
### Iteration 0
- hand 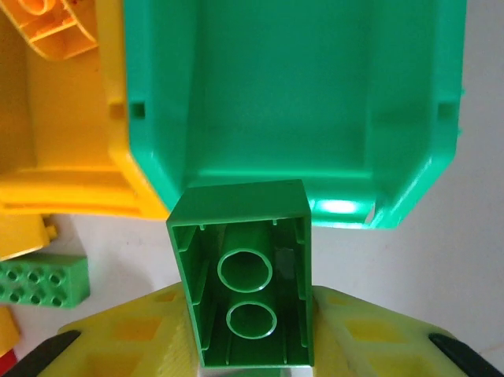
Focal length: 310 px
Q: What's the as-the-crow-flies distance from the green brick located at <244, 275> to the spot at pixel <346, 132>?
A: 13.1cm
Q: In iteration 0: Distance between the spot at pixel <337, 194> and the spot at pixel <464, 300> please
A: 12.2cm
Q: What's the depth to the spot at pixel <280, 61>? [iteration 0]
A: 18.1cm

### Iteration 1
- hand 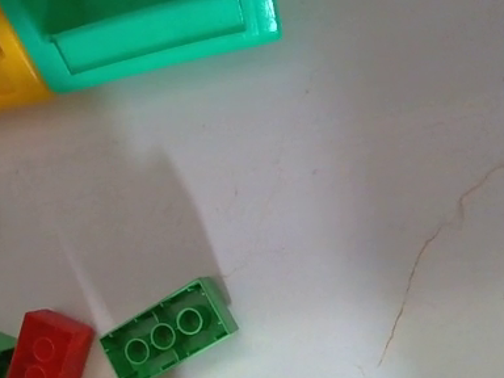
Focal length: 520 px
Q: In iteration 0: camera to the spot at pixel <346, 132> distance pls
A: 18.2cm
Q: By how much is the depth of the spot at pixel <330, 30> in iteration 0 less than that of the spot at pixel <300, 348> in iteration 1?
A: 8.0cm

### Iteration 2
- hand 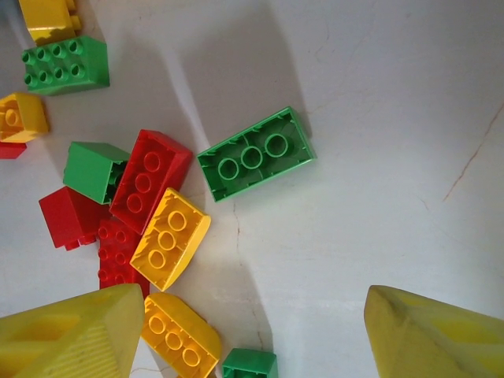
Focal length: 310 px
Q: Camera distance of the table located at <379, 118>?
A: 17.1cm
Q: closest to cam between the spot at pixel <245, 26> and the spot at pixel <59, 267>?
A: The spot at pixel <245, 26>
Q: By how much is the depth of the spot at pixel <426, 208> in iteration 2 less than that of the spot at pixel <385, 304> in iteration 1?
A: 8.2cm

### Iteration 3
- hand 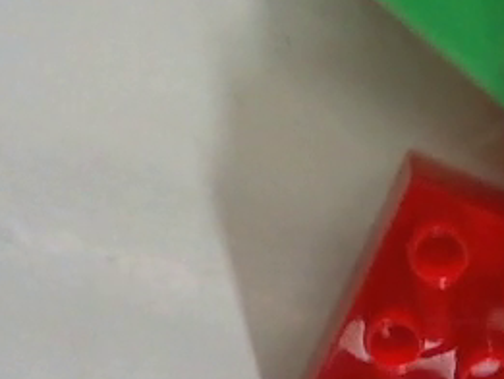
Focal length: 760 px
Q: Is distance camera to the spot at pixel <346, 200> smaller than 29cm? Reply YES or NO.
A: YES
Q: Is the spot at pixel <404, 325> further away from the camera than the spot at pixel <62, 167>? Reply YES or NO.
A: NO
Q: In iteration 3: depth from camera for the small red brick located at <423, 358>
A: 11.8cm
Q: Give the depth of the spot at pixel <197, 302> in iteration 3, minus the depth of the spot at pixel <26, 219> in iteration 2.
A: -13.5cm
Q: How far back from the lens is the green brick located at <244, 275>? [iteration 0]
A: 7.9cm
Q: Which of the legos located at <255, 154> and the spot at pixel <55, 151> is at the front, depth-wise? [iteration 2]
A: The legos located at <255, 154>
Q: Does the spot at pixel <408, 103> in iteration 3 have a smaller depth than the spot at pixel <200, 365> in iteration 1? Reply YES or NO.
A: YES
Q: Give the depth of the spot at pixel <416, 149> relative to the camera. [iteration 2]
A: 16.6cm
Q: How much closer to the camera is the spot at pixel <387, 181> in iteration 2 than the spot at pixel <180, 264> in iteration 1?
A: 10.0cm
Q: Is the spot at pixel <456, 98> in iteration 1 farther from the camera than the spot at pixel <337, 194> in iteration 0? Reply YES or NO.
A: YES
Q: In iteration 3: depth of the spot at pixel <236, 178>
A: 13.6cm
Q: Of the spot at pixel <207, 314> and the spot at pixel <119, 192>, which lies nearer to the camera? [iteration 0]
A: The spot at pixel <207, 314>
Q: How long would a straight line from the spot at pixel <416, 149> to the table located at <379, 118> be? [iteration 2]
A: 2.6cm
